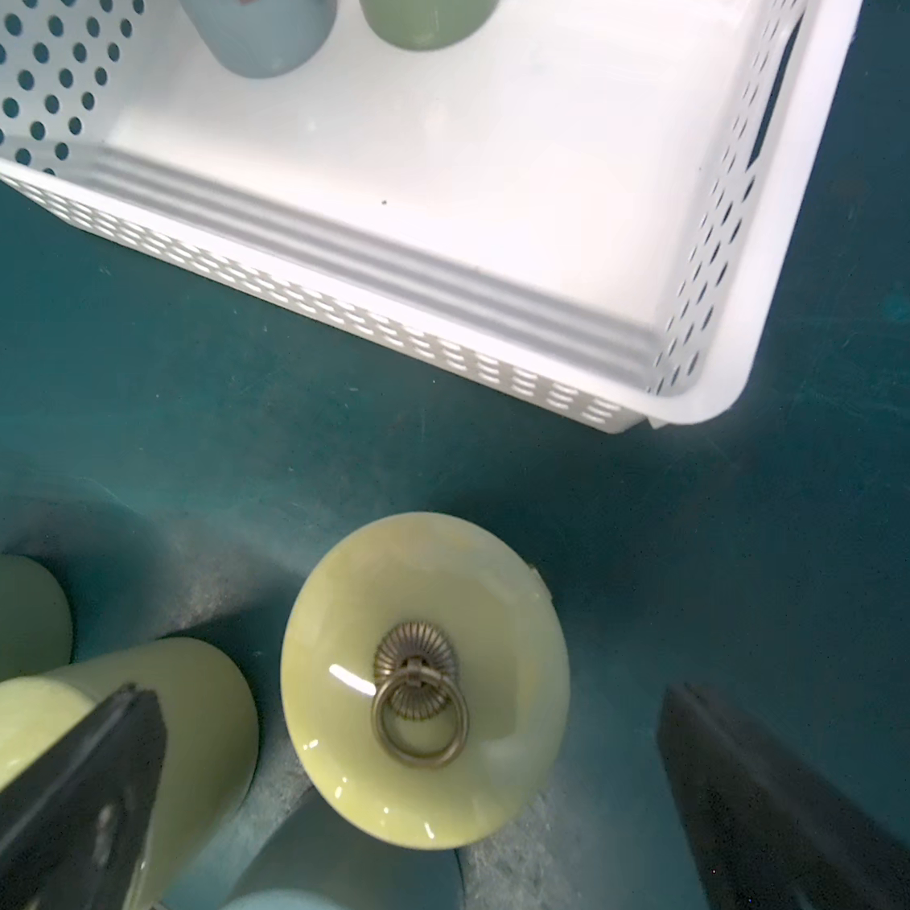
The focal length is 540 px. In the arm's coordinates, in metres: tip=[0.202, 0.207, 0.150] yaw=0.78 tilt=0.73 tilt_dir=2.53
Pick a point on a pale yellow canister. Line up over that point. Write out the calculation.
Pale yellow canister: at (421, 680)
Where the gripper would land: (430, 682)
Gap right in the image ≈ -0.003 m
Gap up in the image ≈ 0.000 m
Image right, in the arm's axes = (cos(yaw), sin(yaw)) = (cos(0.78), sin(0.78)) = (0.711, 0.703)
Image up, in the arm's axes = (-sin(yaw), cos(yaw)) = (-0.703, 0.711)
Move = gap right · image right + gap up · image up = -0.003 · (0.711, 0.703) + 0.000 · (-0.703, 0.711) = (-0.002, -0.002) m
Target = tip + move = (0.202, 0.207) + (-0.002, -0.002) = (0.200, 0.205) m
Distance to move = √((-0.002)² + (-0.002)²) = 0.003 m
Lined up already (within 0.02 m)? 0.003 < 0.02, so yes
